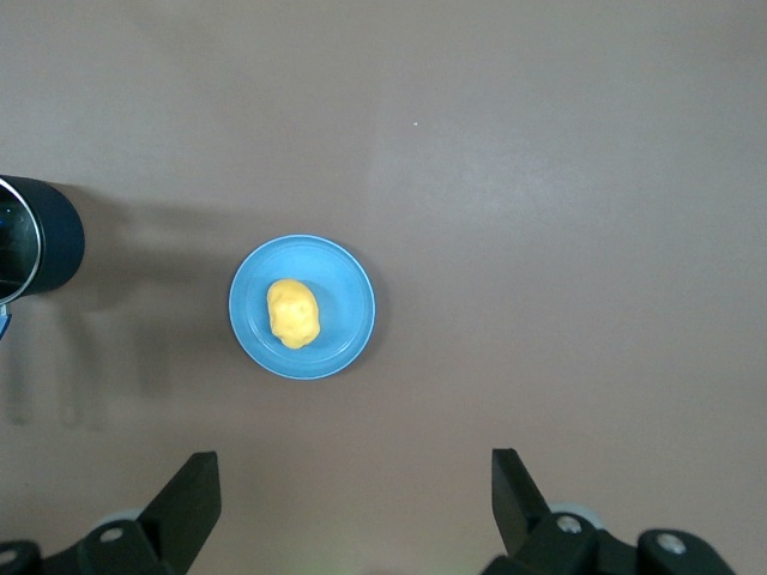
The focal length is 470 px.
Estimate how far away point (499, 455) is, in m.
0.15
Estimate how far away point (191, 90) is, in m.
0.61
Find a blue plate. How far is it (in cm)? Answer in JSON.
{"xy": [342, 342], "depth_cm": 64.1}
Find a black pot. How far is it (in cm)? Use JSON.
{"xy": [42, 236], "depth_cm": 56.0}
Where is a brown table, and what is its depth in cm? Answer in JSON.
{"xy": [539, 180], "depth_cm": 60.7}
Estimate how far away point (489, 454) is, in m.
0.67
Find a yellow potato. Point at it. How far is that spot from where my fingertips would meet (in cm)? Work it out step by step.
Where the fingertips would meet: pixel (355, 458), depth ≈ 16.4 cm
Yellow potato: pixel (294, 313), depth ≈ 59.3 cm
Forward = object depth - fingertip depth = 59.3 - 16.4 = 42.9 cm
Right of the fingertips ≈ -10.7 cm
Down from the fingertips ≈ -2.9 cm
Straight-line distance = sqrt(forward^2 + right^2 + down^2) = sqrt(42.9^2 + (-10.7)^2 + (-2.9)^2) = 44.3 cm
